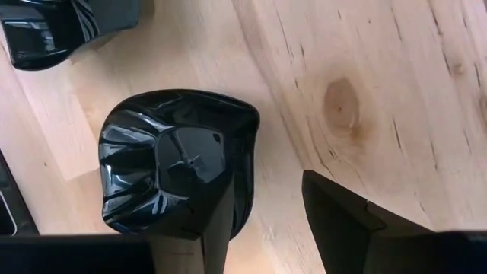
The glossy black wavy-edged mini plate at column 179, row 132 sideways from the fingers: how far? No need to be exact. Answer in a sentence.
Taken left-right from the claw, the glossy black wavy-edged mini plate at column 179, row 132 is located 4cm to the left.
Determine the axial distance between the fingertips and the glossy black wavy-edged mini plate at column 179, row 132. No need to be exact. Answer in a sentence.
Projected onto the approach axis, the distance from the fingertips to the glossy black wavy-edged mini plate at column 179, row 132 comes to 1cm.
